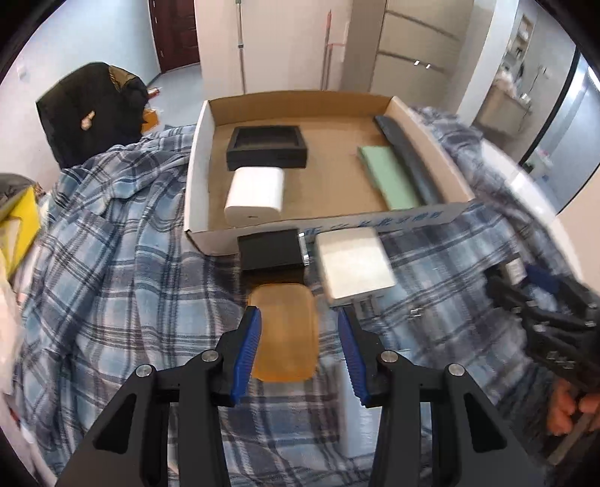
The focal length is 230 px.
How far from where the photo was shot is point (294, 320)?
0.411 feet

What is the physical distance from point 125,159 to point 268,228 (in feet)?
0.697

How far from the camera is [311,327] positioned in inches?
4.93

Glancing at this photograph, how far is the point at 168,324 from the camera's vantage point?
0.453ft

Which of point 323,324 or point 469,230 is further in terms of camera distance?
point 469,230

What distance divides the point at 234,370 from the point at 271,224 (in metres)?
0.090

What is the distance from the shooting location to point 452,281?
0.168m

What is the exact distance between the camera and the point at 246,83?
1177 mm

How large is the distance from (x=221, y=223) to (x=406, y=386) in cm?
16.7

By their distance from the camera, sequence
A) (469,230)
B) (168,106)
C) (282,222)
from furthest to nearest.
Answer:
(168,106) > (469,230) > (282,222)

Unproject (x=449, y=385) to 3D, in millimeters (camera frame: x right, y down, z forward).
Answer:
(48, 43, 53)

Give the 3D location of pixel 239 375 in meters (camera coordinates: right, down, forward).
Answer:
(-0.021, 0.043, 0.071)

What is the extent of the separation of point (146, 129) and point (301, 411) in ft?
7.327

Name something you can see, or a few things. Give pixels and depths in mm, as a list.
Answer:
- white charger [354,266]: 148 mm
- amber bar [285,337]: 120 mm
- small black block [270,249]: 139 mm
- dark tube [409,165]: 204 mm
- open black box [266,148]: 173 mm
- green slab [388,180]: 204 mm

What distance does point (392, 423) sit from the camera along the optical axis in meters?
0.044

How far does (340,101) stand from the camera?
0.781ft

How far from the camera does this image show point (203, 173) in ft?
0.587

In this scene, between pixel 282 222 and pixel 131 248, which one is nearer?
pixel 282 222
